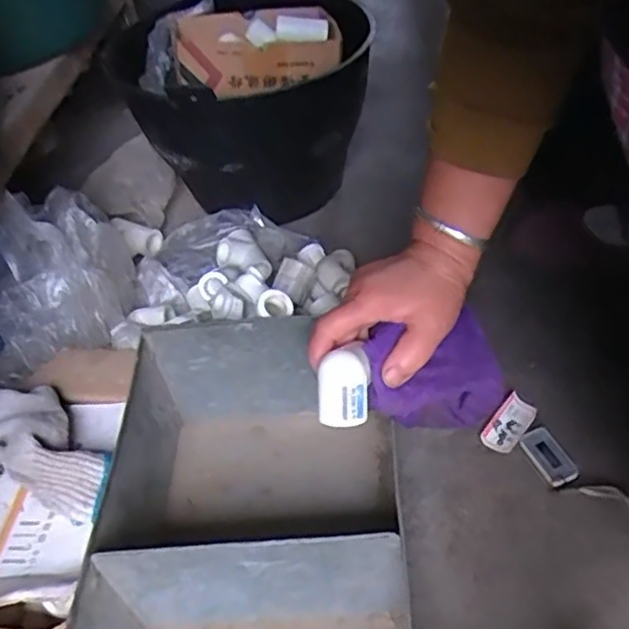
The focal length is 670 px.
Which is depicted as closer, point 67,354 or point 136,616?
point 136,616

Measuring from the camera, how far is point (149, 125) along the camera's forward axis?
0.68 metres

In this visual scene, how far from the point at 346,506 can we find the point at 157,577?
175mm

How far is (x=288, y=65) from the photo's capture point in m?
0.71

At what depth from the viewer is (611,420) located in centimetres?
59.0

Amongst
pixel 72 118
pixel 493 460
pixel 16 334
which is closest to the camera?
pixel 493 460

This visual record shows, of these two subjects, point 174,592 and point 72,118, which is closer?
point 174,592

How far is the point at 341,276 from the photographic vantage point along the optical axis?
657 millimetres

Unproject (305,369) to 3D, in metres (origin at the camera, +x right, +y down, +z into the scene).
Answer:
(-0.008, 0.047, 0.578)

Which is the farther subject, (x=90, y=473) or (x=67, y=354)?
(x=67, y=354)

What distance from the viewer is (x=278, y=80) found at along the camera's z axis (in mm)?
717

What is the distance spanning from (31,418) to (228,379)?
16.6 cm

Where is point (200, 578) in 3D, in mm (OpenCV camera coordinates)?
(-75, 174, 449)

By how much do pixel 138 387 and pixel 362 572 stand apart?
0.724ft

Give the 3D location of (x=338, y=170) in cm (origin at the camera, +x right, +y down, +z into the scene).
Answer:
(2.9, -17.4, 80.6)

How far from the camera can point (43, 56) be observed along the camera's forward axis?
729 millimetres

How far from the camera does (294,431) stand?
24.33 inches

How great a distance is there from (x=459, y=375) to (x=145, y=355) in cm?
25.7

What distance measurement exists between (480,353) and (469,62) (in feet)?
0.61

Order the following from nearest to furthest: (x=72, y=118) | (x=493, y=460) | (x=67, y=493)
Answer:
(x=67, y=493)
(x=493, y=460)
(x=72, y=118)

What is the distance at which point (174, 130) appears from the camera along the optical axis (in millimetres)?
670

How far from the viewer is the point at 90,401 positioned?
0.55 meters

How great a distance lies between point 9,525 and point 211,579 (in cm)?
15.1
